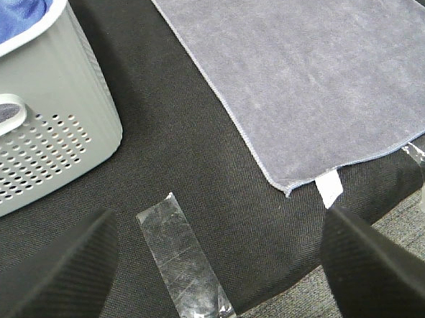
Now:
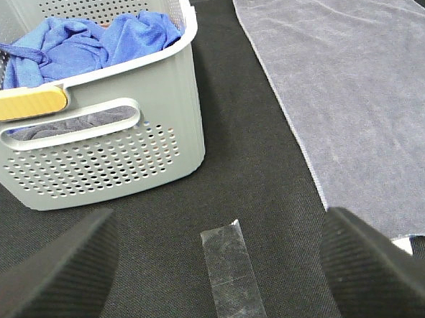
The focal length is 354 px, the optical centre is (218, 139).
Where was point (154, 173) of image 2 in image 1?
[68, 166]
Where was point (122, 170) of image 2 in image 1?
[28, 173]
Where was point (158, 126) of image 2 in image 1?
[55, 116]
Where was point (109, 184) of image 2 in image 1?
[18, 190]
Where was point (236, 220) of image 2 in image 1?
[171, 193]
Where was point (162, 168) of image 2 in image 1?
[76, 158]
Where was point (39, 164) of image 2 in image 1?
out of view
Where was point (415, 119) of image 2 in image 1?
[325, 50]
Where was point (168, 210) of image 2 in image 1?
[96, 200]
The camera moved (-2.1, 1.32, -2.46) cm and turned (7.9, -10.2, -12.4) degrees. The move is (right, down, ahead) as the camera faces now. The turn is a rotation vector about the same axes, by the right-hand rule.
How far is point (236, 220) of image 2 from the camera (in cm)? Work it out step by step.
In image 1: (171, 193)
Lens distortion: small
Without the rotation = (171, 193) rotated by (-7.9, 10.2, 12.4) degrees = (217, 238)
Shift in x = 217 - 236 = -19 px
Pixels from centre = 217 - 218 = -1 px
Depth = (focal length * move right - pixels from centre * move ahead) / shift = (354 * (-2.1) - (-1) * (-2.46)) / (-19) = (-743.4 - 2.46) / (-19) = -745.86 / (-19) = 39.3 cm
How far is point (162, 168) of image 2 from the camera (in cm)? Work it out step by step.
In image 1: (76, 158)
Lens distortion: small
Without the rotation = (76, 158) rotated by (-7.9, 10.2, 12.4) degrees = (138, 182)
Shift in x = 138 - 162 = -24 px
Pixels from centre = 138 - 218 = -80 px
Depth = (focal length * move right - pixels from centre * move ahead) / shift = (354 * (-2.1) - (-80) * (-2.46)) / (-24) = (-743.4 - 196.8) / (-24) = -940.2 / (-24) = 39.2 cm
